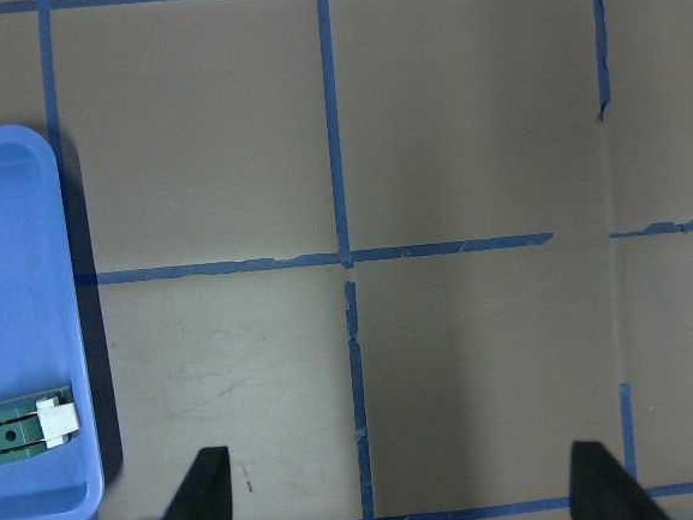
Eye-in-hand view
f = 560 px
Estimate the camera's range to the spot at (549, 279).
roughly 49.0 cm
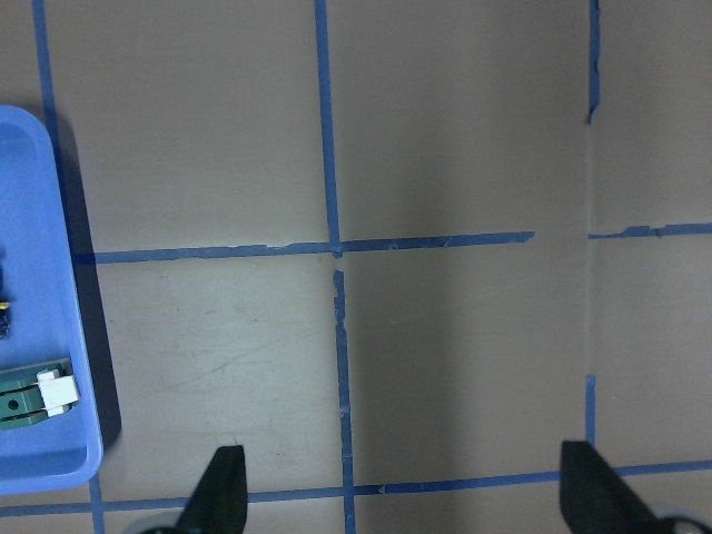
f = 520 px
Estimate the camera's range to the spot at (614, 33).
roughly 44.5 cm
